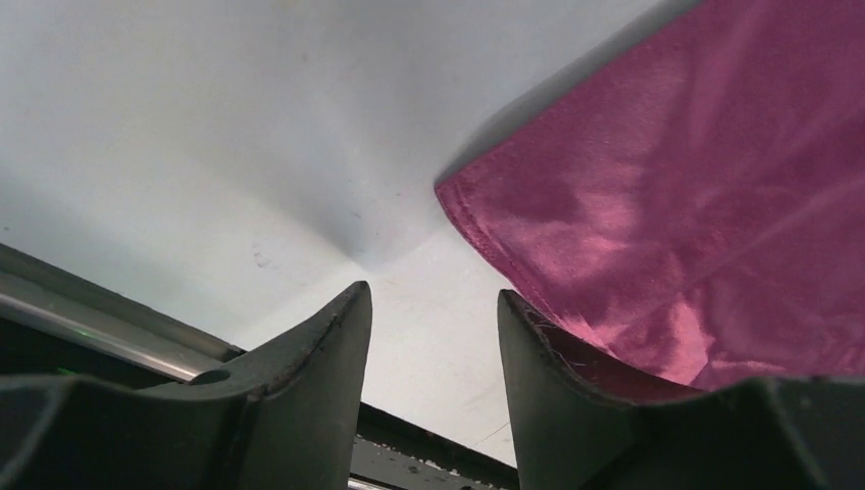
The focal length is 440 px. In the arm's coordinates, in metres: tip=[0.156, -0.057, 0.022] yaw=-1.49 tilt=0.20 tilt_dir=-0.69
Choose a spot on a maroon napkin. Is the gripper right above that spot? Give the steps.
Maroon napkin: at (662, 209)
Going straight down, the gripper lands at: (423, 265)
Gap right in the picture ≈ 0.087 m
Gap up in the picture ≈ 0.018 m
Picture right, in the arm's axes = (cos(yaw), sin(yaw)) = (cos(-1.49), sin(-1.49)) = (0.081, -0.997)
Picture up, in the arm's axes = (-sin(yaw), cos(yaw)) = (0.997, 0.081)
Move = gap right * picture right + gap up * picture up = 0.087 * (0.081, -0.997) + 0.018 * (0.997, 0.081) = (0.025, -0.085) m
New position = tip + move = (0.156, -0.057) + (0.025, -0.085) = (0.181, -0.142) m
Length of the move = sqrt(0.025^2 + (-0.085)^2) = 0.089 m
Lined up (within 0.02 m)? 0.089 >= 0.02, so no
